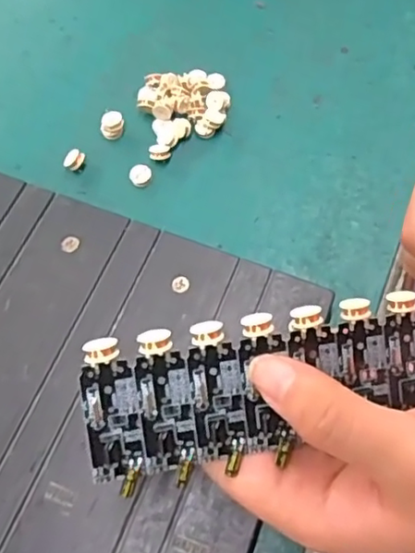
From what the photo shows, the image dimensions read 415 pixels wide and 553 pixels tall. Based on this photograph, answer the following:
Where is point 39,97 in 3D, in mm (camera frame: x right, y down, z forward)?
(-88, -97, 314)

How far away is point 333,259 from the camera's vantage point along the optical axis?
0.27 m

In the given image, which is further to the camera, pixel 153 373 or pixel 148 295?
pixel 148 295

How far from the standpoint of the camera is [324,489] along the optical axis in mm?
185

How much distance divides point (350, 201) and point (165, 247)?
92 mm

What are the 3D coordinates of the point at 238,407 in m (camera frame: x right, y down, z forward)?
(0.011, 0.039, 0.191)

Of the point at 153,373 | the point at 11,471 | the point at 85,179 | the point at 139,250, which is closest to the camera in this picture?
the point at 153,373

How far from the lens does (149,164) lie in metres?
0.29

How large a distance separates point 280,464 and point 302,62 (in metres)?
0.21

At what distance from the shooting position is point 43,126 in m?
0.31

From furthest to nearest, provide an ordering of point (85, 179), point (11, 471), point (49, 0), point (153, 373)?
point (49, 0)
point (85, 179)
point (11, 471)
point (153, 373)

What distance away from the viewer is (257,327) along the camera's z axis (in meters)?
0.18

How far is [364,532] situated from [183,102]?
0.21m

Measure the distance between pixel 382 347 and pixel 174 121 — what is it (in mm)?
165

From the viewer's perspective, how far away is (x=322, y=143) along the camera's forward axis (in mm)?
289

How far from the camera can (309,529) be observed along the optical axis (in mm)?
184

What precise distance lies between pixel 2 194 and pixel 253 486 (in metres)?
0.17

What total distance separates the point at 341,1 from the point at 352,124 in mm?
86

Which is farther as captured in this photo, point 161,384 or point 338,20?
point 338,20

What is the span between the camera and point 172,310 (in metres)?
0.25

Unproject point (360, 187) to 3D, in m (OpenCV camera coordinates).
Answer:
(0.076, -0.045, 0.280)

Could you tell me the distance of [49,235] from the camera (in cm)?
27.0

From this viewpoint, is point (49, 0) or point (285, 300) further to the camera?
point (49, 0)
